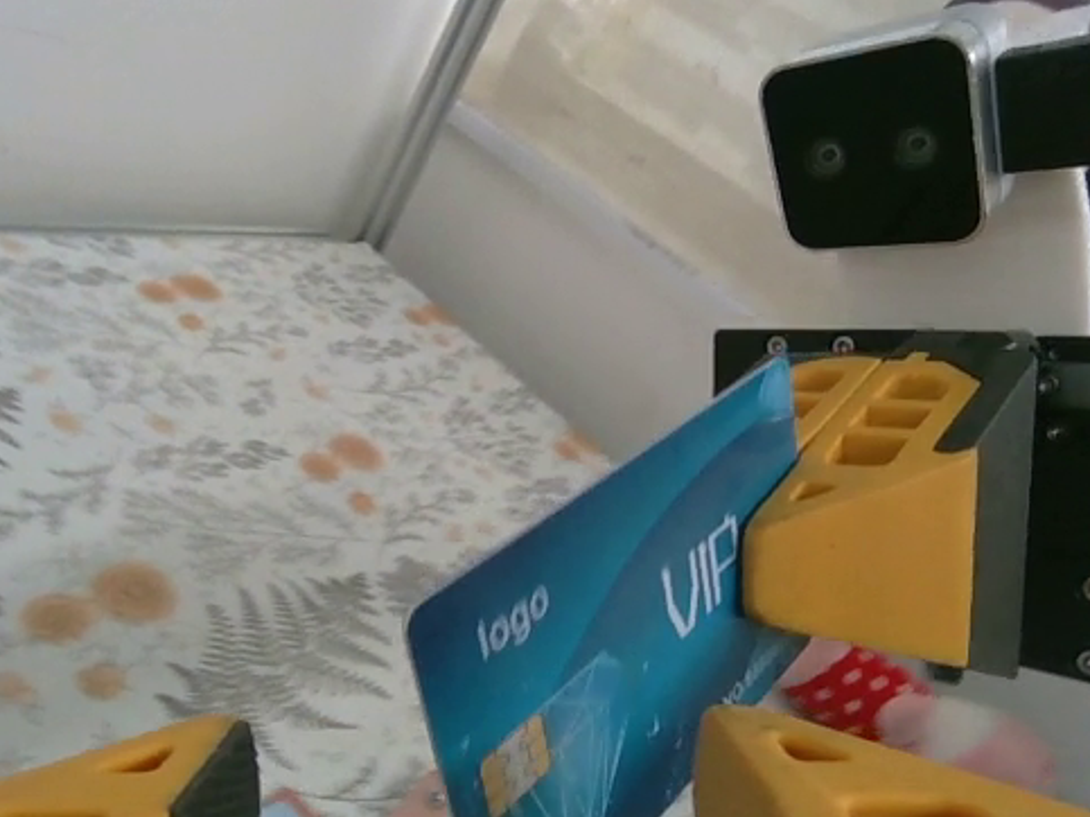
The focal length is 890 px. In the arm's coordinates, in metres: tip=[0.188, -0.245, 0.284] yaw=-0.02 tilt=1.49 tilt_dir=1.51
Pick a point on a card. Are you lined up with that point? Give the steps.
Card: at (572, 660)
Where the gripper would land if lowered straight down: (470, 760)
Gap right in the picture ≈ 0.013 m
Gap up in the picture ≈ 0.016 m
Picture right, in the arm's axes = (cos(yaw), sin(yaw)) = (cos(-0.02), sin(-0.02)) = (1.000, -0.020)
Picture up, in the arm's axes = (-sin(yaw), cos(yaw)) = (0.020, 1.000)
Move = gap right × picture right + gap up × picture up = 0.013 × (1.000, -0.020) + 0.016 × (0.020, 1.000) = (0.013, 0.016) m
Goal = tip + move = (0.188, -0.245) + (0.013, 0.016) = (0.201, -0.229) m
Length of the move = √(0.013² + 0.016²) = 0.021 m
Lined up (within 0.02 m)? 0.021 ≥ 0.02, so no
